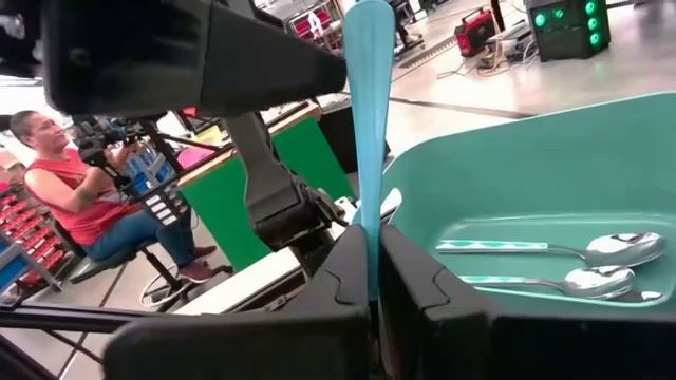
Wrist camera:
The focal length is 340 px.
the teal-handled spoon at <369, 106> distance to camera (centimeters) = 11
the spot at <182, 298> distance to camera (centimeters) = 207
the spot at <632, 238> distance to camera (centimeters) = 29
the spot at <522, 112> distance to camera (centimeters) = 220
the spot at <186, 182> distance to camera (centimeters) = 145
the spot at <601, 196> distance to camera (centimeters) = 34
